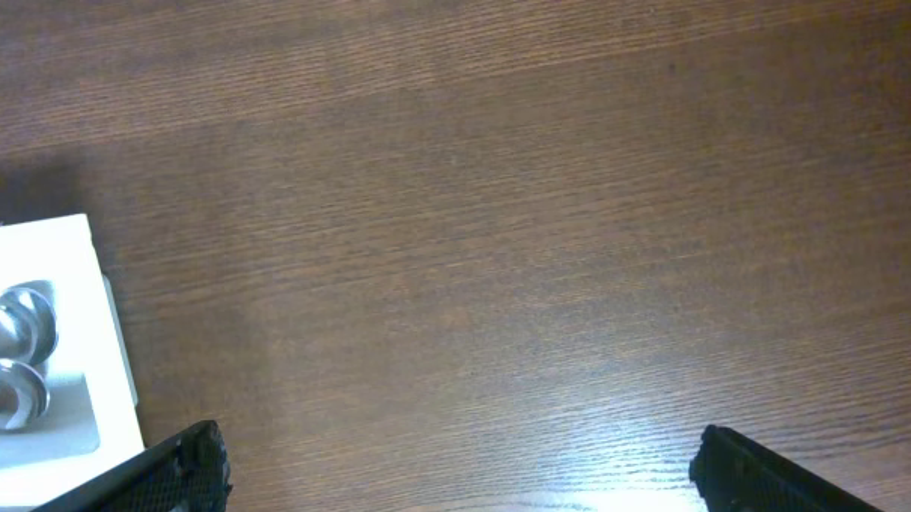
Operator: Would you say the metal utensil at (15, 389) is less than 40 cm from the gripper's fingertips?
Robot: yes
